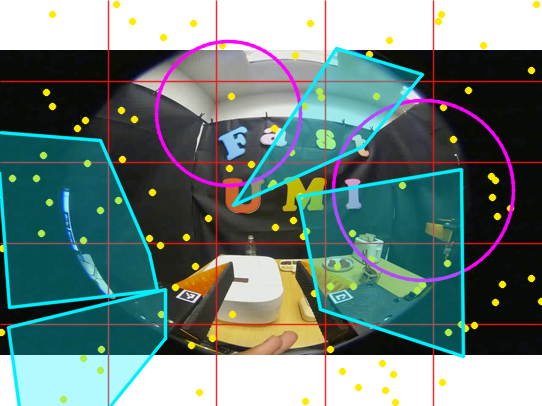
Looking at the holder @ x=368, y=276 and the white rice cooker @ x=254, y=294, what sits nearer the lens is the white rice cooker.
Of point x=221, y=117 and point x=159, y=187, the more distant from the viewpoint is point x=221, y=117.
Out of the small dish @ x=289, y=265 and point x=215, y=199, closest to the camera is the small dish @ x=289, y=265.
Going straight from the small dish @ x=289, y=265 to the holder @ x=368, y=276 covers 45.8 cm.
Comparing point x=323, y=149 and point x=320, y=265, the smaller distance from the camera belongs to point x=320, y=265.
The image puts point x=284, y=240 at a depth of 98.3 cm.
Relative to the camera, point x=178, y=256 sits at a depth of 76.4 cm.
